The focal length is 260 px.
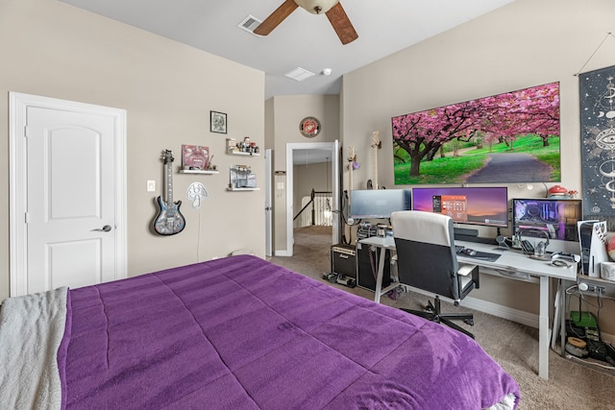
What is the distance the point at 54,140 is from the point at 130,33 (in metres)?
1.31

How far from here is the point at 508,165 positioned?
2.45 metres

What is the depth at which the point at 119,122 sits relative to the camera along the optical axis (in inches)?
102

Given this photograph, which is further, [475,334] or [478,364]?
[475,334]

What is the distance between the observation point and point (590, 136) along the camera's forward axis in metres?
2.05

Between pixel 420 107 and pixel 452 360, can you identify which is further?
pixel 420 107

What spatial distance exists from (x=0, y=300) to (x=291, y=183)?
3.83m

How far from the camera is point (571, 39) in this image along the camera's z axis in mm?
2146

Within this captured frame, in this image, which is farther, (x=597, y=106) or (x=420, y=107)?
(x=420, y=107)

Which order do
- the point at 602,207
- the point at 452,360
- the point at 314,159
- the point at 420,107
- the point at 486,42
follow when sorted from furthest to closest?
the point at 314,159 > the point at 420,107 > the point at 486,42 > the point at 602,207 > the point at 452,360

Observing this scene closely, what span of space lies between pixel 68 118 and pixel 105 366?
2.47 meters

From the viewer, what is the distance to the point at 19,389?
0.72 metres

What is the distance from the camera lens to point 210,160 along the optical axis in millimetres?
3248

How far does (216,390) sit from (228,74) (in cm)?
353

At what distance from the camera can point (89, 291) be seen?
146cm

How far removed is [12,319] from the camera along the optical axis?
1085 mm

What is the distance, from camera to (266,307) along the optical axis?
1262 millimetres

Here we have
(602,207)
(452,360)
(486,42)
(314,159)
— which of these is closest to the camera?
(452,360)

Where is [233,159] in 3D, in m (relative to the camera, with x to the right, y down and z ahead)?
(-0.96, -0.59, 3.45)

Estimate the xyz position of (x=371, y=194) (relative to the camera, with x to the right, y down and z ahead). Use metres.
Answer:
(0.77, -0.13, 3.19)

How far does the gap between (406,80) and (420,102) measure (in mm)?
346

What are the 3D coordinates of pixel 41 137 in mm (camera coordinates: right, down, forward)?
(-2253, -570, 2244)

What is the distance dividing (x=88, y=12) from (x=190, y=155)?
152 centimetres
